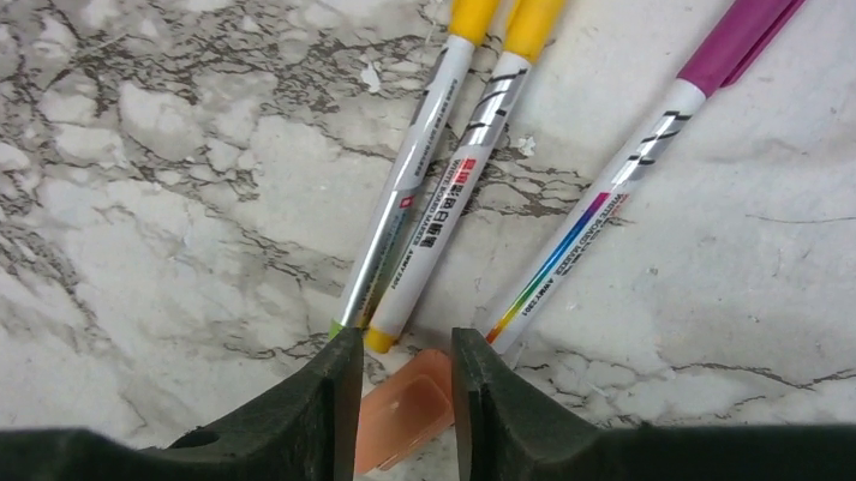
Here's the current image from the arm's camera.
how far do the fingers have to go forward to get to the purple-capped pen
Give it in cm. 3.4 cm.
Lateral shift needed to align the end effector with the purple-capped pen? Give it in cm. 6.2 cm to the right.
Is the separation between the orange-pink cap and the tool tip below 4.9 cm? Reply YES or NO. YES.
